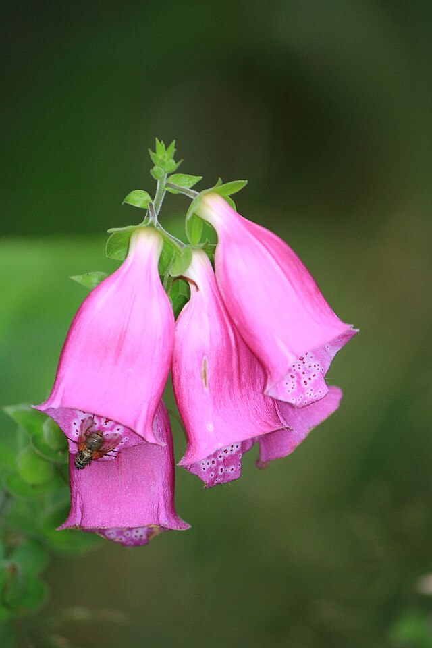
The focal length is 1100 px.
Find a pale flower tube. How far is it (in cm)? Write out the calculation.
Position in the image: (275, 304)
Edge pixels: (210, 193), (322, 397)
Size in pixels = √((322 - 210)² + (397 - 193)²) = 233 px
Actual size ≈ 4.7 cm
Distance = focal length · actual size / size in pixels = 1100 · 4.7 / 233 = 22.2 cm
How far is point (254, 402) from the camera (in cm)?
22.4
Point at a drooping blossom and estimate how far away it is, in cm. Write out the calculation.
Position in the image: (227, 386)
Edge pixels: (192, 252), (239, 475)
Size in pixels = √((239 - 192)² + (475 - 252)²) = 228 px
Actual size ≈ 4.6 cm
Distance = focal length · actual size / size in pixels = 1100 · 4.6 / 228 = 22.2 cm
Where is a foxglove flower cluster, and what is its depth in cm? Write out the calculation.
Position in the image: (206, 354)
Edge pixels: (92, 529), (267, 232)
Size in pixels = √((267 - 92)² + (529 - 232)²) = 345 px
Actual size ≈ 7.0 cm
Distance = focal length · actual size / size in pixels = 1100 · 7.0 / 345 = 22.3 cm
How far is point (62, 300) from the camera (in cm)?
32.1
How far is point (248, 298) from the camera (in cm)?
21.9
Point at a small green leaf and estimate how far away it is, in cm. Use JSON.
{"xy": [179, 295], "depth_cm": 23.4}
